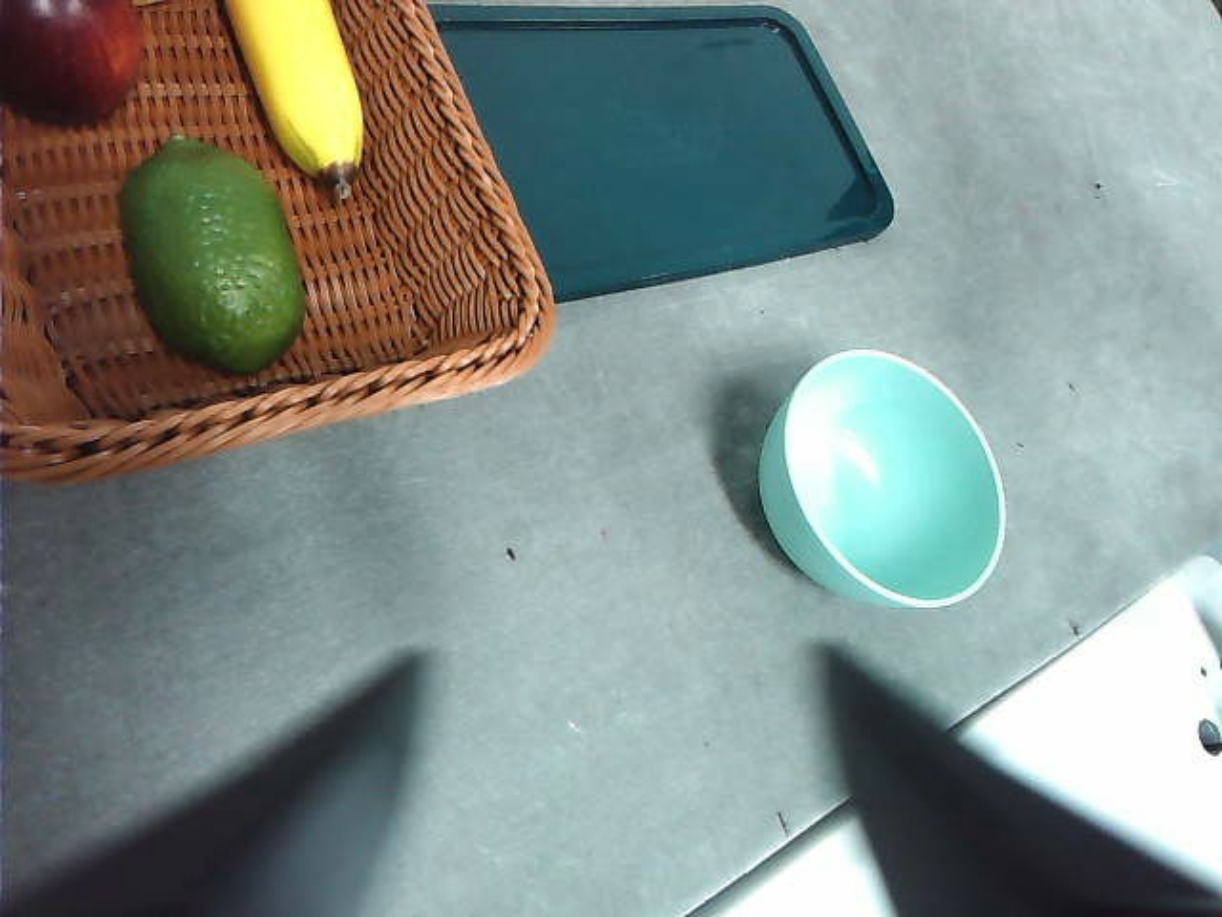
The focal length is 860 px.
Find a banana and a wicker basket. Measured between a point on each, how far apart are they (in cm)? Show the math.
Banana: pixel (298, 81), depth ≈ 33.6 cm
Wicker basket: pixel (461, 365), depth ≈ 31.1 cm
Gap in the image plane ≈ 13.1 cm
Depth gap = 33.6 − 31.1 = 2.5 cm
Total distance = √(gap in the image plane² + depth gap²) = √(13.1² + 2.5²) = 13.3 cm
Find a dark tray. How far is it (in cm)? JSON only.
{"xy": [659, 144], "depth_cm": 47.1}
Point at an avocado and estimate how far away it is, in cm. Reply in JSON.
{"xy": [212, 255], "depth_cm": 28.4}
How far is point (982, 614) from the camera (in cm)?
45.5
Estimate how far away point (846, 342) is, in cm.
48.4
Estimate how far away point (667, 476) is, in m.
0.403
